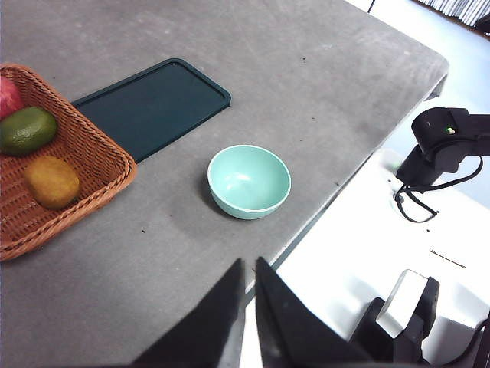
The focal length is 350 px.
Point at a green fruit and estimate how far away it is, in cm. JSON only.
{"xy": [31, 126], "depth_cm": 46.5}
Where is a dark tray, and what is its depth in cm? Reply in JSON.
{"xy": [145, 111], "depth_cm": 60.2}
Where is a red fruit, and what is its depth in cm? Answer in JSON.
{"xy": [11, 103], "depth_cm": 47.4}
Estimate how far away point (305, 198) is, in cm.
55.8
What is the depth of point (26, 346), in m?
0.365
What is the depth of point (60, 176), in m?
0.431
